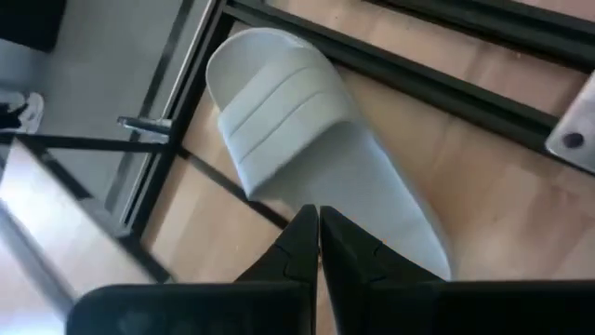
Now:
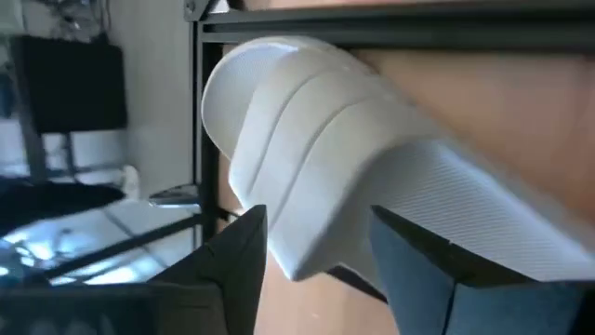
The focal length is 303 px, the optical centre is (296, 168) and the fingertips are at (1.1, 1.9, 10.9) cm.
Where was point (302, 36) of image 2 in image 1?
[304, 41]
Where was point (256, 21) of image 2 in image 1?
[272, 16]
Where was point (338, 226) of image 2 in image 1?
[292, 165]
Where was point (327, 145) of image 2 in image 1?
[307, 111]
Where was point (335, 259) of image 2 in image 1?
[276, 194]
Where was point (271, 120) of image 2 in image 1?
[272, 85]
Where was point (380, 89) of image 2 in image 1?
[345, 90]
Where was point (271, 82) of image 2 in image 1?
[279, 61]
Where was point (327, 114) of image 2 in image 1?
[312, 93]
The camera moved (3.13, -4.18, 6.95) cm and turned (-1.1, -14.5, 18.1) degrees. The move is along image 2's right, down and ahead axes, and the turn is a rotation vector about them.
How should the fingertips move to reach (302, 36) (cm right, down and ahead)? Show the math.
Same point in image 1: (304, 41)
Lens distortion: small
With the camera's turn undone = (304, 41) rotated by (1.1, 14.5, -18.1) degrees = (339, 23)
Shift in x = 339 - 302 = 37 px
Pixels from centre = 339 - 296 = 43 px
Depth = (focal length × move right - pixels from centre × move ahead) / shift = (303 × 3.13 - 43 × 6.95) / 37 = (948.39 - 298.85) / 37 = 649.54 / 37 = 17.6 cm
Right of the camera = (x - centre x) × depth / focal length = (302 - 296) × 17.6 / 303 = 0.3 cm
Down from the camera = (y - centre y) × depth / focal length = (36 - 168) × 17.6 / 303 = -7.7 cm
Offset = (right, down, depth) - fingertips = (0.3, -7.7, 17.6) - (1.1, 1.9, 10.9) = (-0.8, -9.6, 6.7) cm
Would closing now pinch that exact spot? no
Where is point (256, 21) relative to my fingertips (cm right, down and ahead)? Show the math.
Same point in image 1: (272, 16)
Lens distortion: small
With the camera's turn undone = (272, 16) rotated by (1.1, 14.5, -18.1) degrees = (301, 13)
Shift in x = 301 - 256 = 45 px
Pixels from centre = 301 - 296 = 5 px
Depth = (focal length × move right - pixels from centre × move ahead) / shift = (303 × 3.13 - 5 × 6.95) / 45 = (948.39 - 34.75) / 45 = 913.64 / 45 = 20.3 cm
Right of the camera = (x - centre x) × depth / focal length = (256 - 296) × 20.3 / 303 = -2.7 cm
Down from the camera = (y - centre y) × depth / focal length = (21 - 168) × 20.3 / 303 = -9.8 cm
Offset = (right, down, depth) - fingertips = (-2.7, -9.8, 20.3) - (1.1, 1.9, 10.9) = (-3.8, -11.7, 9.4) cm
Would closing now pinch that exact spot? no
